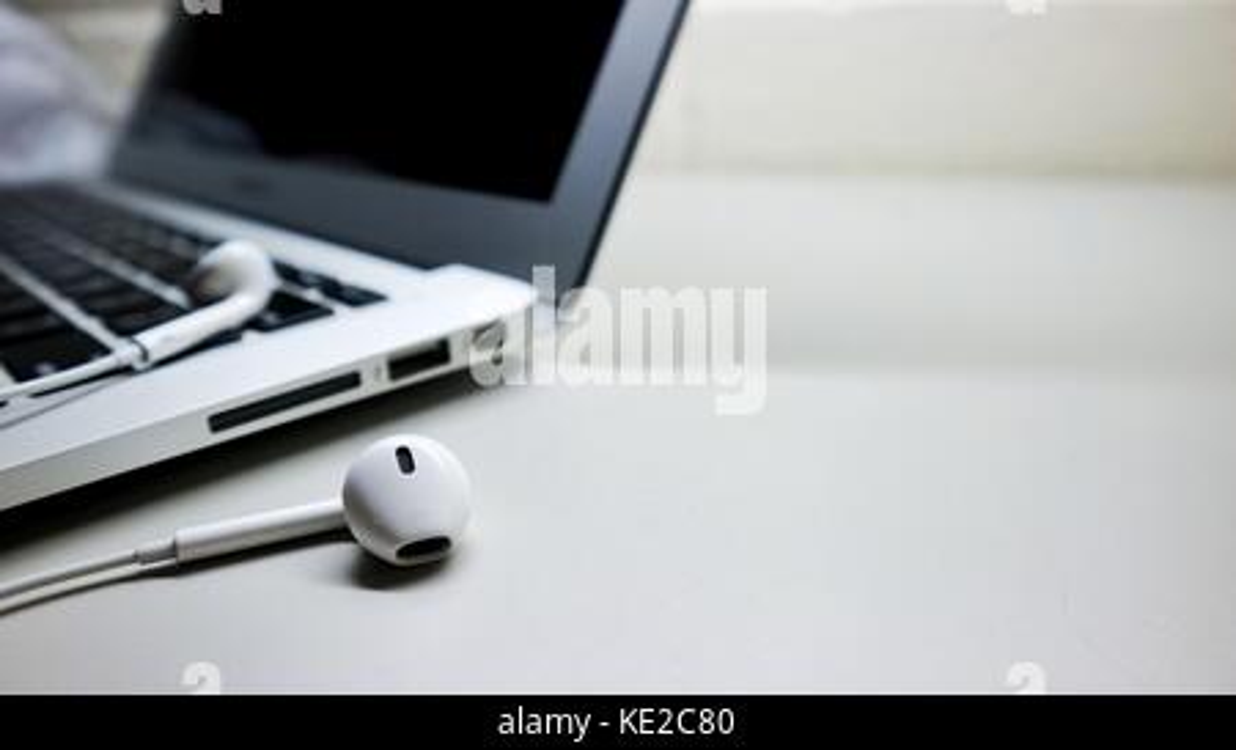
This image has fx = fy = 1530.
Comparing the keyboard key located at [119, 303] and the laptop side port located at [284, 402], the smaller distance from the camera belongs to the laptop side port.
